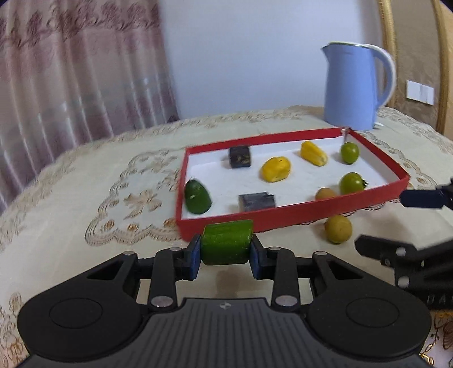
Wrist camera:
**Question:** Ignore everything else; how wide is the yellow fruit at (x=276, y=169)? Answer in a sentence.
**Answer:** Width-wise, the yellow fruit at (x=276, y=169) comes in at 4.5 cm.

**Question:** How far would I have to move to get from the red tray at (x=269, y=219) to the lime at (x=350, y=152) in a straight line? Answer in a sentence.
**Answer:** The actual distance between the red tray at (x=269, y=219) and the lime at (x=350, y=152) is close to 20.5 cm.

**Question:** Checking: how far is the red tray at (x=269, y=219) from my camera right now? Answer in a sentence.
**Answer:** The red tray at (x=269, y=219) appears at a camera distance of 21.2 cm.

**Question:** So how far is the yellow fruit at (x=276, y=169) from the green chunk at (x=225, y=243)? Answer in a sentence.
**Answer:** The yellow fruit at (x=276, y=169) and the green chunk at (x=225, y=243) are 18.4 cm apart.

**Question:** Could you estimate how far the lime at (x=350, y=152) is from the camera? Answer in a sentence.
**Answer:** The range from the camera to the lime at (x=350, y=152) is 30.2 cm.

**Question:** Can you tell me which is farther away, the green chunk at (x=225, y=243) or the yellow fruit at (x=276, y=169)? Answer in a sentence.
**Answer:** Given the green chunk at (x=225, y=243) and the yellow fruit at (x=276, y=169), the farther one from the lens is the yellow fruit.

